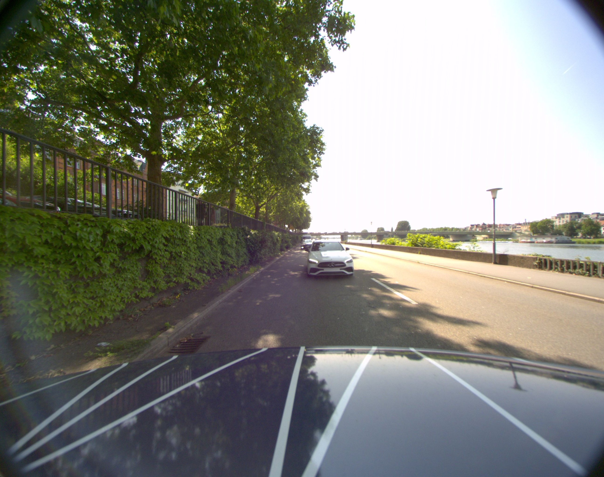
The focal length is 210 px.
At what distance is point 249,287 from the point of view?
24.7 ft

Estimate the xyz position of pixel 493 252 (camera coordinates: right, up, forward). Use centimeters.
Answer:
(983, -58, 1094)

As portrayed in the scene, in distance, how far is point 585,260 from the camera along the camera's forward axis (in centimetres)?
840

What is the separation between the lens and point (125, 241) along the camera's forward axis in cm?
385

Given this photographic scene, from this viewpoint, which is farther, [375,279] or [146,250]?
[375,279]

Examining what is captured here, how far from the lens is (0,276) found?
7.75 ft

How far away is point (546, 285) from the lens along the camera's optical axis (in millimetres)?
6889

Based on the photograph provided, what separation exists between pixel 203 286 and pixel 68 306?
348cm

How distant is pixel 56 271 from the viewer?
9.39 feet

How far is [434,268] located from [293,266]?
24.8 ft

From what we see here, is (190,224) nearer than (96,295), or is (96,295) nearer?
(96,295)

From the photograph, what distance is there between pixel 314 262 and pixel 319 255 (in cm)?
72

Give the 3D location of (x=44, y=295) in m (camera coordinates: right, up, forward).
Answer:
(-3.30, -0.70, 2.70)

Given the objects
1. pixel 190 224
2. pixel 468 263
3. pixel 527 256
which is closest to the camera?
pixel 190 224

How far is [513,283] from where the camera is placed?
727cm

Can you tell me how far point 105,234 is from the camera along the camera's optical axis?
343 centimetres

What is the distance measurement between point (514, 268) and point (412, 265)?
437 cm

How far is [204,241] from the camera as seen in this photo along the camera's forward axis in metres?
6.64

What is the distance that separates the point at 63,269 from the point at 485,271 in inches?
524

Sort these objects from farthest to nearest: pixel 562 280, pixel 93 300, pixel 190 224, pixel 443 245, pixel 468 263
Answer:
pixel 443 245, pixel 468 263, pixel 562 280, pixel 190 224, pixel 93 300

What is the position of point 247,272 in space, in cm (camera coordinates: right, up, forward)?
(-263, -148, 1010)

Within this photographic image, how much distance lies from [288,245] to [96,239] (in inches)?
1044
